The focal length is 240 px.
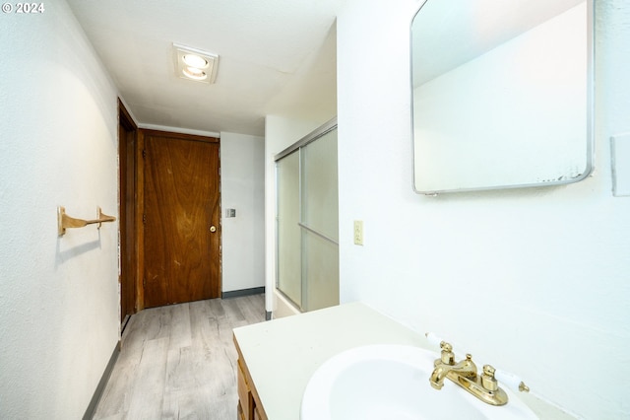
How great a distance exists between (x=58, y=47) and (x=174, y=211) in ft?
6.72

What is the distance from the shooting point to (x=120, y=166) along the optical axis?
2.24m

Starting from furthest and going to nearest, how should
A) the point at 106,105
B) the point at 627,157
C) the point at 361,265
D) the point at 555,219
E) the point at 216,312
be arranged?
1. the point at 216,312
2. the point at 106,105
3. the point at 361,265
4. the point at 555,219
5. the point at 627,157

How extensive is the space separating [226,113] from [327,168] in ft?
4.80

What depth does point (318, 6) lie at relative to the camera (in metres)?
1.18

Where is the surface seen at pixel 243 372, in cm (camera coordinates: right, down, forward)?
(-22, 50, 73)

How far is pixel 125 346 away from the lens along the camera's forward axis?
6.63 ft

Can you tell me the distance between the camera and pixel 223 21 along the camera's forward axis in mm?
1253

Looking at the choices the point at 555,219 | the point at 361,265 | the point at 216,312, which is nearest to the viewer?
the point at 555,219

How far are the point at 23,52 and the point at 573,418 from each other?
71.1 inches

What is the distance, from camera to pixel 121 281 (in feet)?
7.34

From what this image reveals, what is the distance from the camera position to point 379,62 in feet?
3.14

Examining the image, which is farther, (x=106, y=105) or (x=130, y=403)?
(x=106, y=105)

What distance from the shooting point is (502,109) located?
57cm

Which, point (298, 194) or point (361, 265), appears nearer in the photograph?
point (361, 265)

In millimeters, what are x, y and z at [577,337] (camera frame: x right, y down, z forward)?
(509, 248, 458)

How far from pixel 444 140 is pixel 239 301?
3.04 meters

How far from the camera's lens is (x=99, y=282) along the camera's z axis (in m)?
1.54

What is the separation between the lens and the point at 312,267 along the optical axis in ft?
6.35

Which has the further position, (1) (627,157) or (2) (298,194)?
(2) (298,194)

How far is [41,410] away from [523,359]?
156cm

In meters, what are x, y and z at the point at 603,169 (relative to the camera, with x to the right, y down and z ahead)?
(0.52, -0.07, 0.42)

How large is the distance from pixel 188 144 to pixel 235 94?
1.27m
